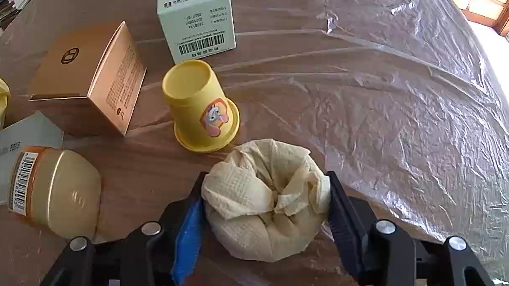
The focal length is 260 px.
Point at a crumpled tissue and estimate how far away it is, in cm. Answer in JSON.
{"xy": [267, 200], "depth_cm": 10.0}
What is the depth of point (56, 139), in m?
0.14
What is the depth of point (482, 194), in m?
0.12
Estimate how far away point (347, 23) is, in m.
0.20
